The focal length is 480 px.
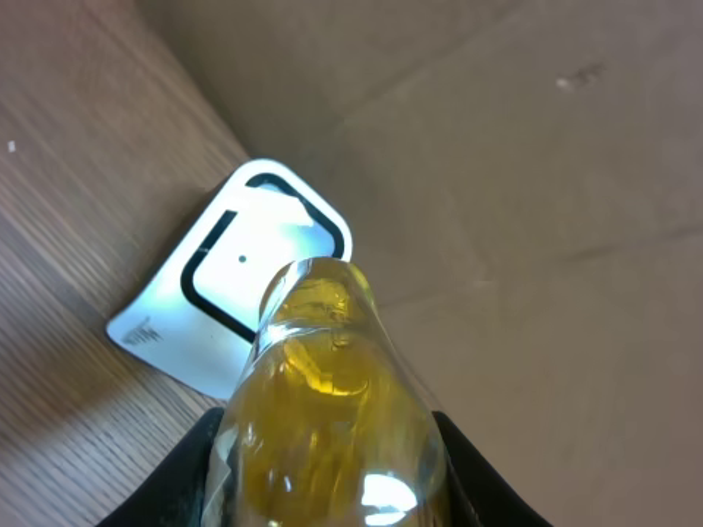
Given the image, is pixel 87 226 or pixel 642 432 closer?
pixel 87 226

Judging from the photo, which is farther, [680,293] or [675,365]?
[675,365]

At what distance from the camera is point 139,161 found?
303mm

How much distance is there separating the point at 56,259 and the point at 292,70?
0.597ft

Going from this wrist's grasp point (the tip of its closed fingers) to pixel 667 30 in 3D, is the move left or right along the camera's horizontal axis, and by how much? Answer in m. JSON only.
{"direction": "right", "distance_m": 0.130}

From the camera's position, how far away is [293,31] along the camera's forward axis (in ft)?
0.946

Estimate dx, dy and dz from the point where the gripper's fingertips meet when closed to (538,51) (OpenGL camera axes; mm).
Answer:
(90, 134, -128)

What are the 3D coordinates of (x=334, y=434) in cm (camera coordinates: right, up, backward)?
(-0.3, -3.0, -8.3)

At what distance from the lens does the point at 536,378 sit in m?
0.346

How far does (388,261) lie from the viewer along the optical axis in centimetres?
35.9

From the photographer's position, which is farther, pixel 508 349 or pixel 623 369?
pixel 508 349

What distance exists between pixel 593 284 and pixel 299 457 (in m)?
0.248

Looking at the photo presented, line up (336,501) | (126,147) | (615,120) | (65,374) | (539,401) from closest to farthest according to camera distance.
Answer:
(336,501) < (615,120) < (65,374) < (126,147) < (539,401)

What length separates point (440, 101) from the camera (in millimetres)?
263

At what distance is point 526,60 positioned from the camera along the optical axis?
22.8 cm

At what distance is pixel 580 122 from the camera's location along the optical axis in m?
0.230

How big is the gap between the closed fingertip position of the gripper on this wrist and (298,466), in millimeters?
17

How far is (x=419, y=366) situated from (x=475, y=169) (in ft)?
0.657

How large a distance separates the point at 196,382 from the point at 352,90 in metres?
0.199

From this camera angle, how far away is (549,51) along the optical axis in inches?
8.66

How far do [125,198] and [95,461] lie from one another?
0.501 ft

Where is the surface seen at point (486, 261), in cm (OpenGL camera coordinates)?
(8.8, 0.1, -31.0)

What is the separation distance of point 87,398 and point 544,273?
272 millimetres

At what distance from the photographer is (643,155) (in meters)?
0.224

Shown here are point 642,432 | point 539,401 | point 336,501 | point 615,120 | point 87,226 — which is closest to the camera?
point 336,501

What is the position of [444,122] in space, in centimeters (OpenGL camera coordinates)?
(5.3, 8.0, -26.9)

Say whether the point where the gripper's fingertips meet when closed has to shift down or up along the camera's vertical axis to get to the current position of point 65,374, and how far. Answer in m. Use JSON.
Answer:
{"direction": "down", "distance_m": 0.025}
